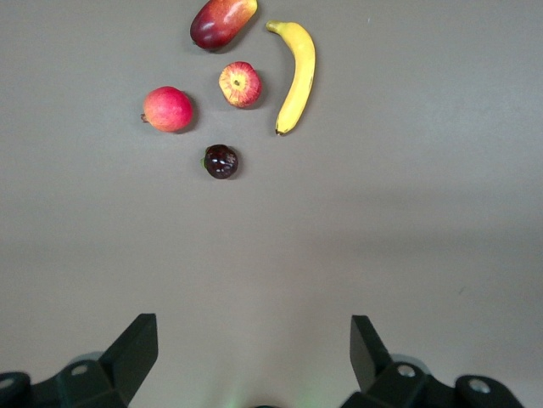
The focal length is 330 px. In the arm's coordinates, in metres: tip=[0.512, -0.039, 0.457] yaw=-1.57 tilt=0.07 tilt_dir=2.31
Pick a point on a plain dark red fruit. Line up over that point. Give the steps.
Plain dark red fruit: at (219, 161)
Spot straight below the gripper: (280, 208)
Error right in the image ≈ -0.102 m
Error up in the image ≈ 0.089 m
Image right, in the arm's axes = (cos(yaw), sin(yaw)) = (cos(-1.57), sin(-1.57)) = (0.001, -1.000)
Image up, in the arm's axes = (-sin(yaw), cos(yaw)) = (1.000, 0.001)
Move = error right × image right + error up × image up = -0.102 × (0.001, -1.000) + 0.089 × (1.000, 0.001) = (0.089, 0.102) m
Target = tip + move = (0.512, -0.039) + (0.089, 0.102) = (0.601, 0.063) m
Length of the move = √(0.089² + 0.102²) = 0.135 m
Lined up before the move (within 0.02 m)? 0.135 ≥ 0.02, so no
